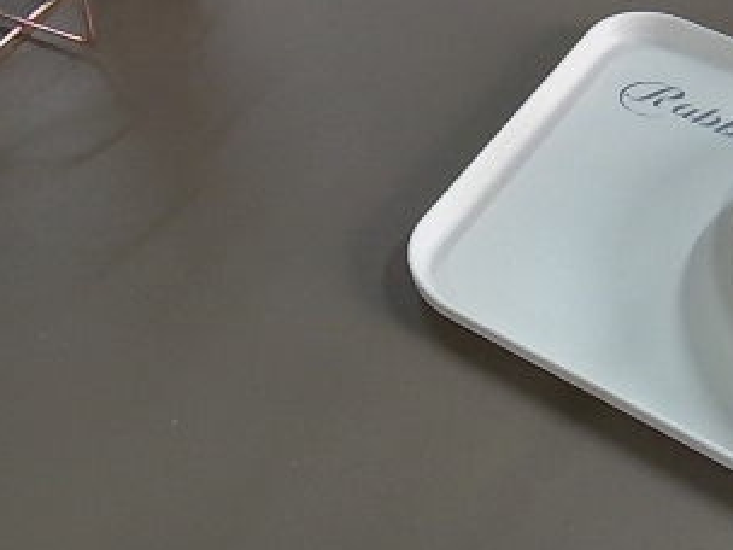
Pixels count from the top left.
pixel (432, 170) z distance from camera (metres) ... 0.505
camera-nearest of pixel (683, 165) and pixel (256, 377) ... pixel (256, 377)
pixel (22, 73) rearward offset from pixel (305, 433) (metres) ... 0.128
